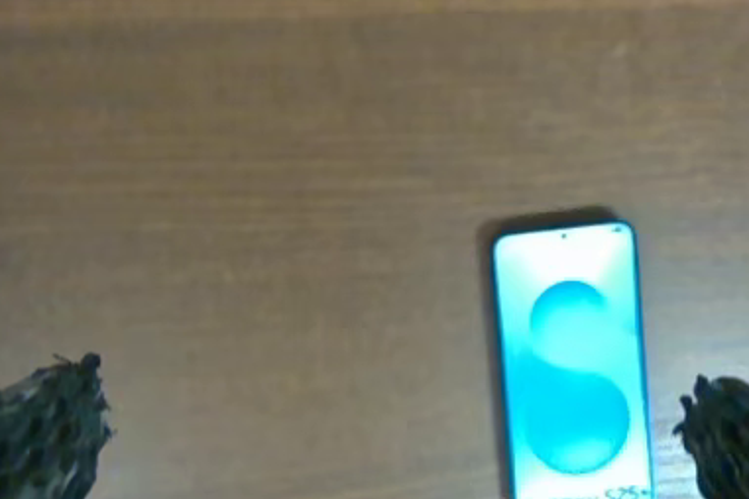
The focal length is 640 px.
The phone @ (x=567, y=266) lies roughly twenty-four centimetres from the fingertips.
